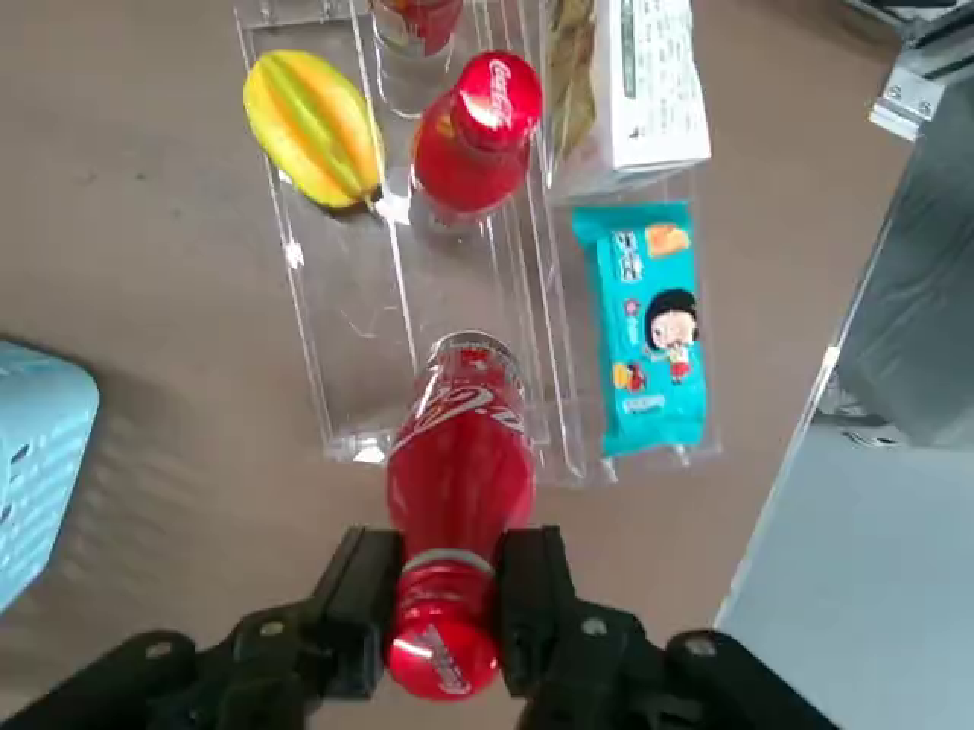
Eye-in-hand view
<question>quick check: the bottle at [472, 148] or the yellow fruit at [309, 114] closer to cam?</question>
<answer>the bottle</answer>
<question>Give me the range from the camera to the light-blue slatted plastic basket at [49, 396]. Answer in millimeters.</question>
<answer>The light-blue slatted plastic basket at [49, 396] sits about 344 mm away.</answer>
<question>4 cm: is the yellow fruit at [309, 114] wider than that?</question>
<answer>Yes</answer>
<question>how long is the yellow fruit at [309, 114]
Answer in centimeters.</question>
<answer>close to 10.4 cm</answer>
